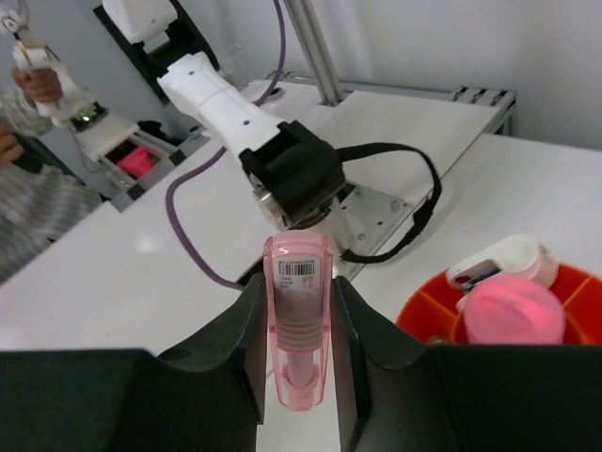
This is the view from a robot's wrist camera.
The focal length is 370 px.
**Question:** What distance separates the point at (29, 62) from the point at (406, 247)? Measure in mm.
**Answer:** 885

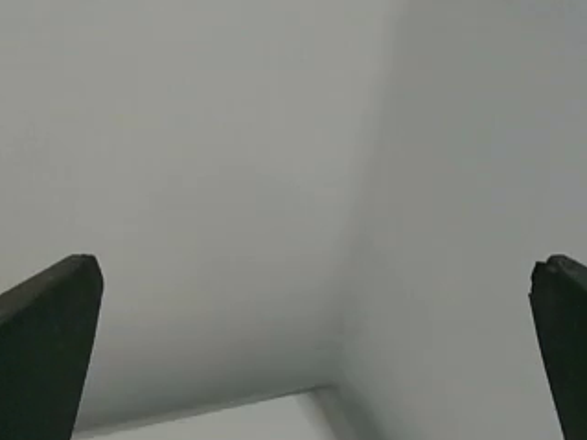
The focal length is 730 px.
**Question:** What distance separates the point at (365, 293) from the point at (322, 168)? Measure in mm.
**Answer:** 174

